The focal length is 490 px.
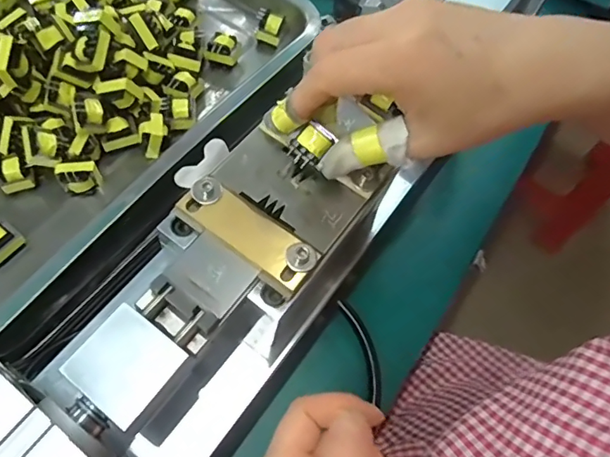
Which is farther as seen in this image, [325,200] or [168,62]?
[168,62]

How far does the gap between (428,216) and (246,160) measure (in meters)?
0.222

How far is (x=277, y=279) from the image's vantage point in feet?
0.782

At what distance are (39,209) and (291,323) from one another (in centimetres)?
18.2

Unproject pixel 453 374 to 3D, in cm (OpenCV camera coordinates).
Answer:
(12.6, 12.6, 43.8)

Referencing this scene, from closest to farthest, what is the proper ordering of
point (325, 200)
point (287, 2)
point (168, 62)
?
point (325, 200), point (168, 62), point (287, 2)

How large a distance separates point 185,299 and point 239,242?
0.039 meters

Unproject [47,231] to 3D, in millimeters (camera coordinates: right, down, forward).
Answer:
(-169, 2, 309)

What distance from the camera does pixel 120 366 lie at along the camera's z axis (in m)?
0.207

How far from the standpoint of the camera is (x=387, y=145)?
242 millimetres

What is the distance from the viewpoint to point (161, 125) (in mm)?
316

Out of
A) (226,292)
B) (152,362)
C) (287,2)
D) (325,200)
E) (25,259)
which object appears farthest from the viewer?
(287,2)

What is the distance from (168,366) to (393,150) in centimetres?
14.5

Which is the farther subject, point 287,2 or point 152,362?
point 287,2

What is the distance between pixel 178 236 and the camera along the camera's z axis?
0.252m

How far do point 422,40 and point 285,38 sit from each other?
231 millimetres

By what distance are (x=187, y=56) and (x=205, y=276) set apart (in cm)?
19.4

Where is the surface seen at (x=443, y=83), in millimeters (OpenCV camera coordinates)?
(57, -60, 211)

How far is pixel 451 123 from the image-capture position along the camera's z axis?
0.225 meters

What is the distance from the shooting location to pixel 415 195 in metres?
0.440

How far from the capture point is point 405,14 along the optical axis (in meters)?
0.213

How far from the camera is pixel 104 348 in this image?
0.208 m

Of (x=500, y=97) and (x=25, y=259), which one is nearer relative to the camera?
(x=500, y=97)
